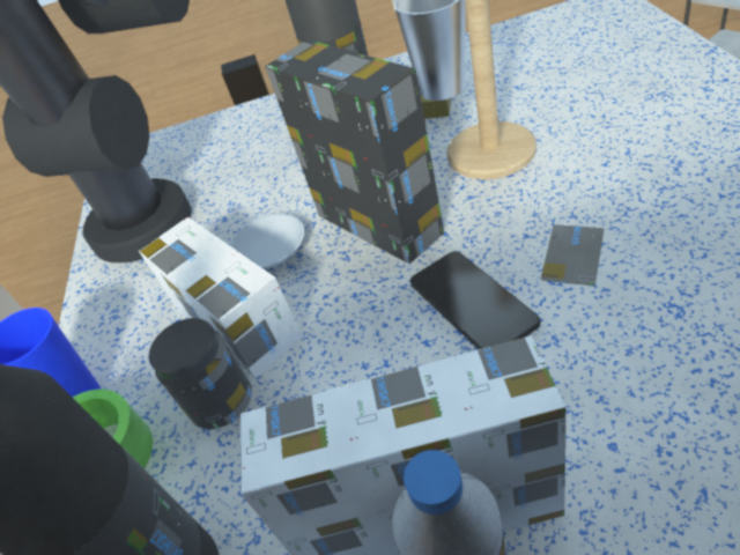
Question: So how far away from us is the phone located at column 474, row 302 in this picture, in cm?
Answer: In camera coordinates, the phone located at column 474, row 302 has a depth of 62.9 cm.

Question: Which is the far one, the bottle located at column 445, row 510 or the bowl located at column 269, row 239?
Answer: Between the bottle located at column 445, row 510 and the bowl located at column 269, row 239, the more distant from the lens is the bowl.

Question: How far is the surface at column 126, row 414 from me, looking through this camera, in cm?
Answer: The camera's distance to the surface at column 126, row 414 comes out to 57.4 cm.

Question: Work out how far the cup located at column 47, row 353 is from the camera's viewpoint. (Unit: cm)
Answer: The camera's distance to the cup located at column 47, row 353 comes out to 58.2 cm.

Question: Next, the distance between the phone located at column 474, row 302 and the surface at column 111, row 223. (Unit: cm)
Answer: The phone located at column 474, row 302 and the surface at column 111, row 223 are 48.5 cm apart.

Question: Depth ordering question: the surface at column 153, row 145 in front of the surface at column 106, row 239 relative to the camera?
Answer: no

Question: Along the viewing direction, how far away is the surface at column 665, row 231, in cm?
Answer: The depth of the surface at column 665, row 231 is 65.0 cm.

